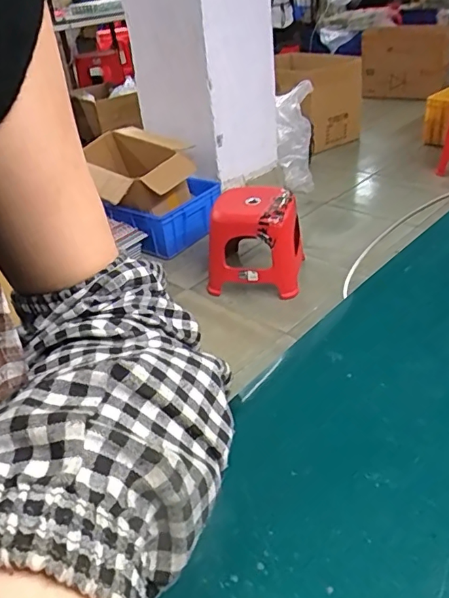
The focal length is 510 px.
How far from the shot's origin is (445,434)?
233mm

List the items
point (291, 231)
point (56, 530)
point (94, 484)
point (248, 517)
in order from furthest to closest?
point (291, 231) → point (248, 517) → point (94, 484) → point (56, 530)

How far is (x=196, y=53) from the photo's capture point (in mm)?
1637

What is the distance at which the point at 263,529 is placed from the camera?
0.20 meters

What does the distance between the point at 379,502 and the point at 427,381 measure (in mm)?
77

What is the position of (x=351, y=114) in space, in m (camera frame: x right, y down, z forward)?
(0.623, -0.906, 2.504)

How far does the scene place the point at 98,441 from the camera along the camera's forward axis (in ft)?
0.55

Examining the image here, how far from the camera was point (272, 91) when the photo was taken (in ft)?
6.65

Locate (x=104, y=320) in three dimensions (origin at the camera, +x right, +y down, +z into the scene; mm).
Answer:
(-65, 12, 278)

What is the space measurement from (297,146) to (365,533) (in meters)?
2.07

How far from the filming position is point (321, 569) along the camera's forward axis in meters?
0.19

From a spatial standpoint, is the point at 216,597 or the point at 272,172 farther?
the point at 272,172

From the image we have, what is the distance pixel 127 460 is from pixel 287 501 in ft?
0.26

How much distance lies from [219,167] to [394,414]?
5.823 ft

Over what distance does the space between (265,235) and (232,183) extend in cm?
58.9

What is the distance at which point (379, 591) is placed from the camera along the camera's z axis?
0.597ft

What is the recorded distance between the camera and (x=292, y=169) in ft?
7.04

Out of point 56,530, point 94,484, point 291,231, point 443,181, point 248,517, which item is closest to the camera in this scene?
point 56,530

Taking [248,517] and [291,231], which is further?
[291,231]

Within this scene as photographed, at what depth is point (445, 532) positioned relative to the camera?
0.648 feet

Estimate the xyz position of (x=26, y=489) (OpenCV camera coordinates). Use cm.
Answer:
(-5.8, 5.6, 15.1)

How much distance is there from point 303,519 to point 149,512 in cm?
6.9

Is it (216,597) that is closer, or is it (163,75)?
(216,597)
